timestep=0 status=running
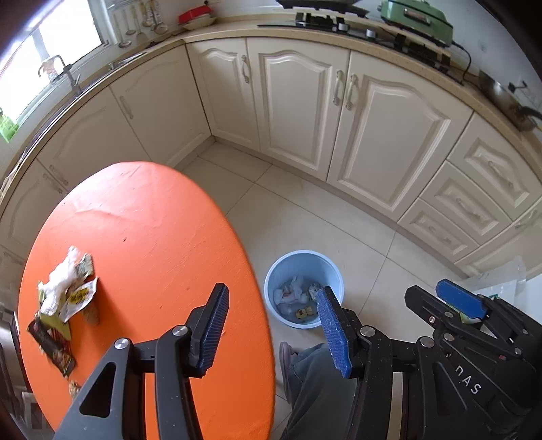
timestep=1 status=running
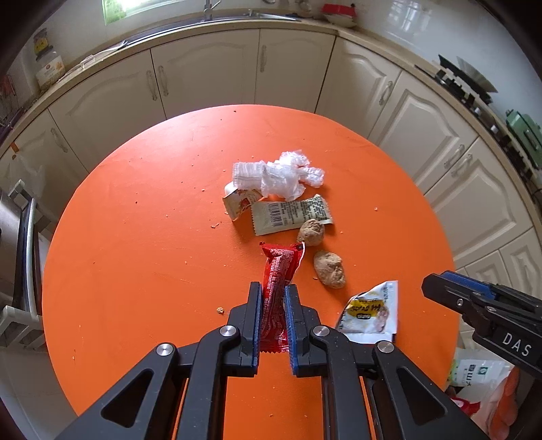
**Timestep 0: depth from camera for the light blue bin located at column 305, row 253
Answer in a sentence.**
It's 66.6cm away.

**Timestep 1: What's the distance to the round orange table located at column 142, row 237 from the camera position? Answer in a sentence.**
It's 21.2cm away.

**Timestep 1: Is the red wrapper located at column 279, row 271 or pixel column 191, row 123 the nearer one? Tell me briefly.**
Going with the red wrapper located at column 279, row 271.

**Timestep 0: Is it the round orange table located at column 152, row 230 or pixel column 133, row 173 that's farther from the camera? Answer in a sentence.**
Pixel column 133, row 173 is more distant.

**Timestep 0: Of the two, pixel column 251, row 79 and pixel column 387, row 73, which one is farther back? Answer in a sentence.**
It's pixel column 251, row 79.

